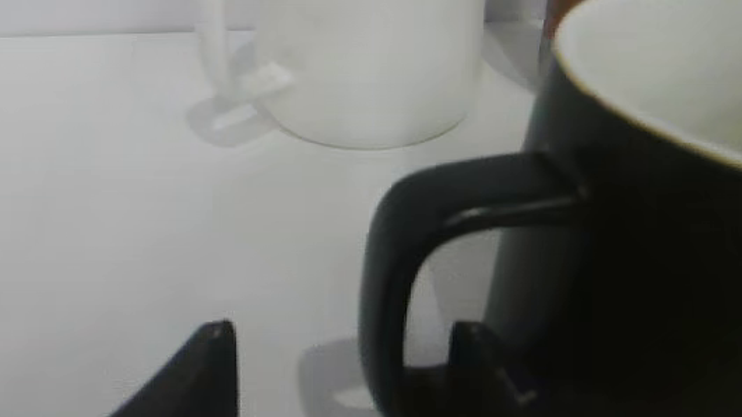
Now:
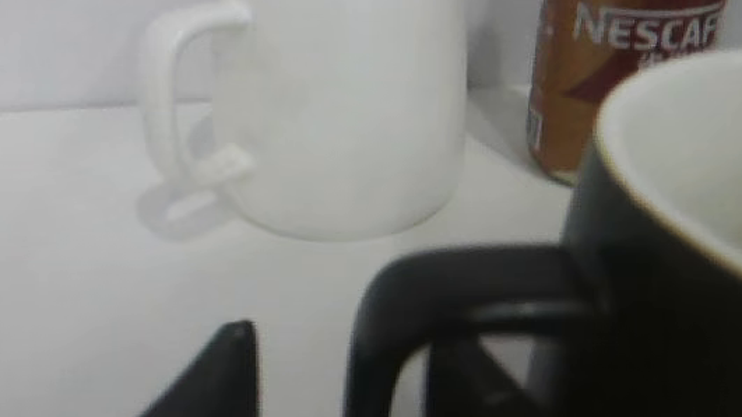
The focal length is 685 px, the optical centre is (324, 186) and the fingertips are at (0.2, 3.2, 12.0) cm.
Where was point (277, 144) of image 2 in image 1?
[312, 62]
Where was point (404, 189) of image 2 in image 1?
[424, 105]
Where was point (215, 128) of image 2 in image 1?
[258, 47]
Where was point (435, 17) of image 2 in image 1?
out of view
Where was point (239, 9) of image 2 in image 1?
out of view
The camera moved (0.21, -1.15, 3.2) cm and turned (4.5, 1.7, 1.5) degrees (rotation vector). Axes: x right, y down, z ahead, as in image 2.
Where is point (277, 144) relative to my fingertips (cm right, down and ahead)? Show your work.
Match in image 1: (312, 62)
Lens distortion: small
Corrected for the turn = (312, 62) rotated by (-4.5, -1.7, -1.5) degrees = (289, 117)
Disparity in y = 117 - 144 = -27 px
Pixels from centre = 117 - 186 = -69 px
Depth = (focal length * move down - pixels from centre * move ahead) / disparity = (685 * (-1.15) - (-69) * 3.2) / (-27) = (-787.75 - (-220.8)) / (-27) = -566.95 / (-27) = 21.0 cm
Right of the camera = (x - centre x) * depth / focal length = (277 - 324) * 21.0 / 685 = -1.4 cm
Down from the camera = (y - centre y) * depth / focal length = (144 - 186) * 21.0 / 685 = -1.3 cm
From the fingertips = (right, down, depth) - fingertips = (-1.4, -1.3, 21.0) - (0.2, 3.2, 12.0) = (-1.6, -4.5, 9.0) cm
Between the fingers? no
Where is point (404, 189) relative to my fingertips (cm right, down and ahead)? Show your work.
Match in image 1: (424, 105)
Lens distortion: small
Corrected for the turn = (424, 105) rotated by (-4.5, -1.7, -1.5) degrees = (401, 157)
Disparity in y = 157 - 189 = -32 px
Pixels from centre = 157 - 186 = -29 px
Depth = (focal length * move down - pixels from centre * move ahead) / disparity = (685 * (-1.15) - (-29) * 3.2) / (-32) = (-787.75 - (-92.8)) / (-32) = -694.95 / (-32) = 21.7 cm
Right of the camera = (x - centre x) * depth / focal length = (404 - 324) * 21.7 / 685 = 2.5 cm
Down from the camera = (y - centre y) * depth / focal length = (189 - 186) * 21.7 / 685 = 0.1 cm
From the fingertips = (right, down, depth) - fingertips = (2.5, 0.1, 21.7) - (0.2, 3.2, 12.0) = (2.3, -3.1, 9.7) cm
Between the fingers? no
